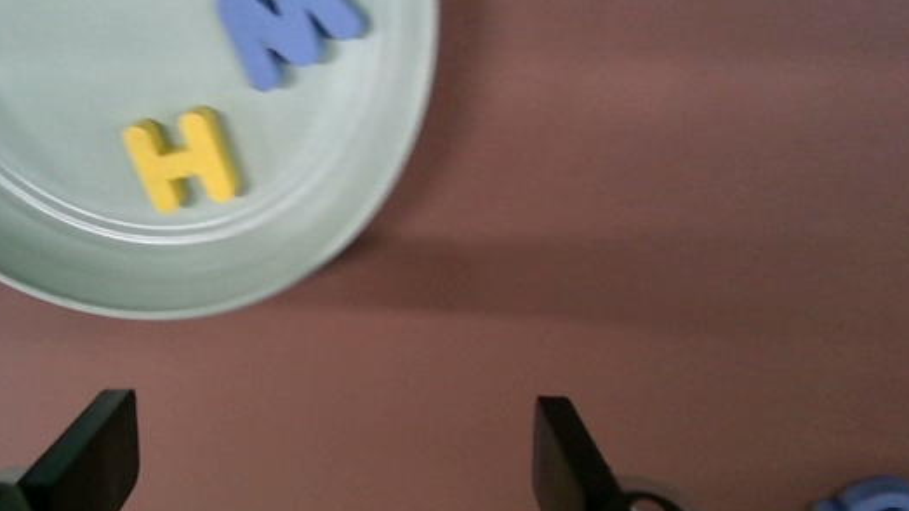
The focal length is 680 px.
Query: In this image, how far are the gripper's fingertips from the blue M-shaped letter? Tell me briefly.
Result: The blue M-shaped letter is 11.1 centimeters away.
